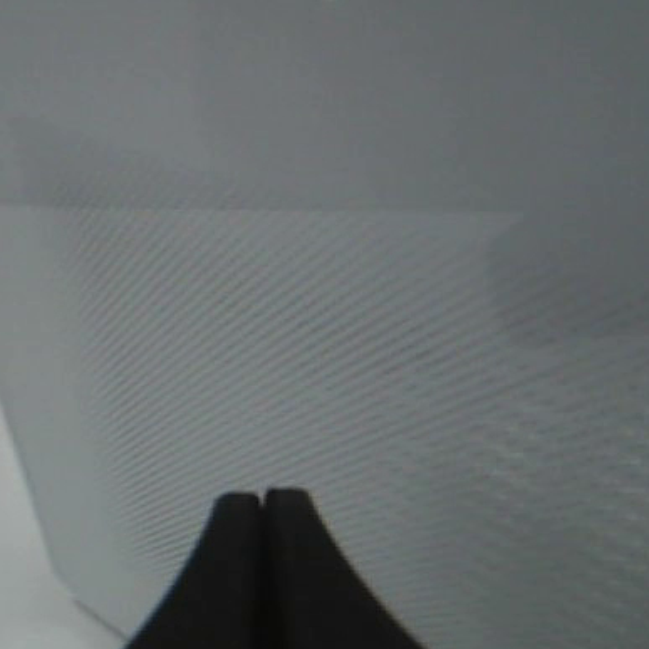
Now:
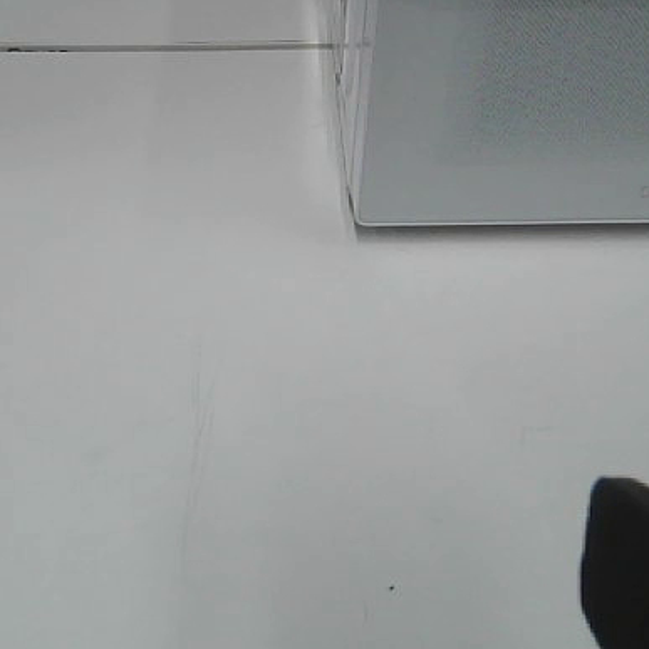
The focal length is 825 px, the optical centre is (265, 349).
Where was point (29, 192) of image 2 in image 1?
out of view
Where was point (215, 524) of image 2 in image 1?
out of view
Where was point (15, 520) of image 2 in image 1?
out of view
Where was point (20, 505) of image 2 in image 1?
out of view
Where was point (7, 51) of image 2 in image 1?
out of view
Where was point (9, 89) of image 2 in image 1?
out of view
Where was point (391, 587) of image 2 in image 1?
out of view
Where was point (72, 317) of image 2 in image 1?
out of view
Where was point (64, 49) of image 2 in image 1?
out of view
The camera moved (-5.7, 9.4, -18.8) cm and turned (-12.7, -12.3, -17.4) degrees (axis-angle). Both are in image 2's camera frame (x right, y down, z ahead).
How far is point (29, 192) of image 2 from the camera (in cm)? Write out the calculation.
Match in image 1: out of view, so can't triangulate
Depth ~ 58.3 cm
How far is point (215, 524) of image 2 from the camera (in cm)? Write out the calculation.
Match in image 1: out of view, so can't triangulate
Depth ~ 40.7 cm
